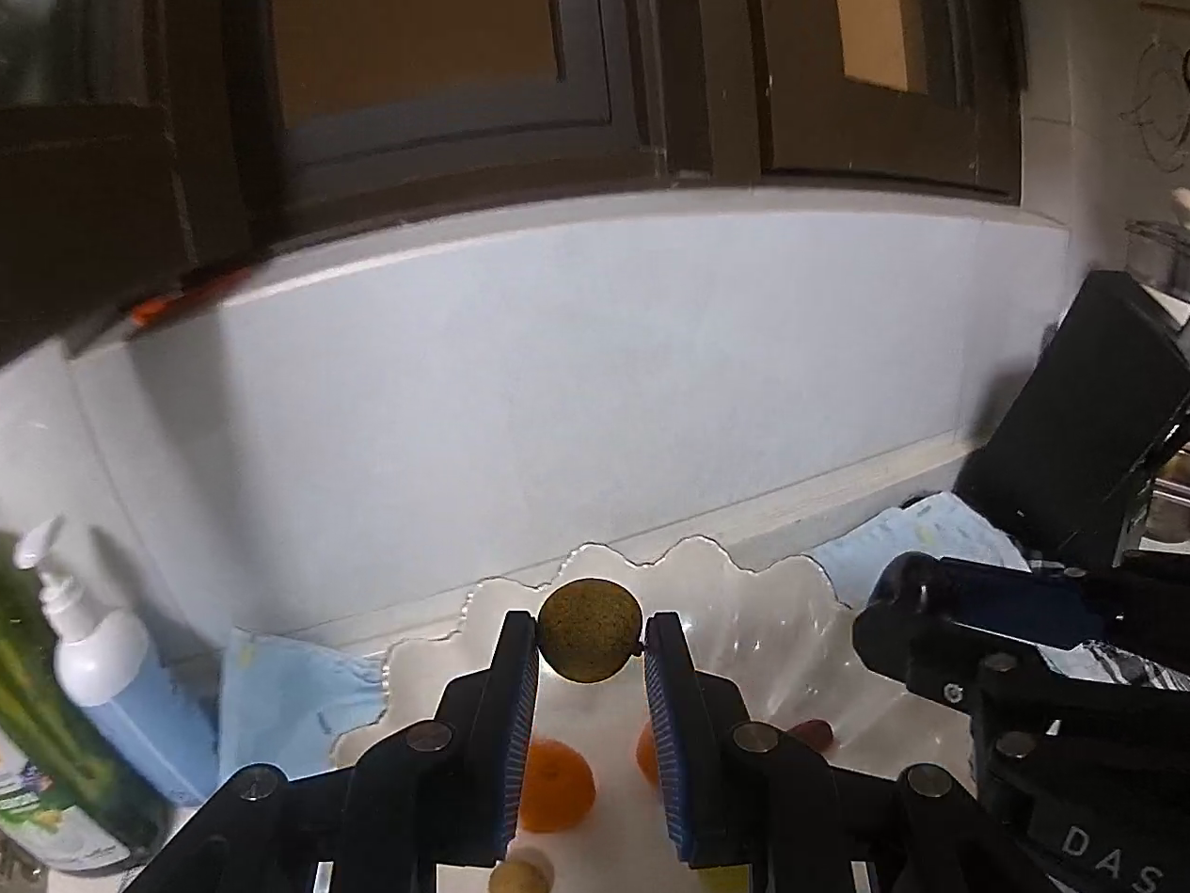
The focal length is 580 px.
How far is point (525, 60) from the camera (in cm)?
33.1
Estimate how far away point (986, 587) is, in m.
0.130
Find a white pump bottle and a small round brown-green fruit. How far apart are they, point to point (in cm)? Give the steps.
White pump bottle: at (109, 671), depth ~ 19.4 cm
Small round brown-green fruit: at (591, 629), depth ~ 11.5 cm
Difference across the image ~ 23.8 cm
Depth difference = 19.4 - 11.5 = 7.9 cm
Straight-line distance = sqrt(difference across the image**2 + depth difference**2) = sqrt(23.8**2 + 7.9**2) = 25.1 cm
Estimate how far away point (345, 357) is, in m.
0.244
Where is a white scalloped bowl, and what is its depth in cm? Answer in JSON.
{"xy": [749, 596], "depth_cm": 31.3}
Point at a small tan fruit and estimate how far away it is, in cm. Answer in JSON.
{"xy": [520, 885], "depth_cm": 20.3}
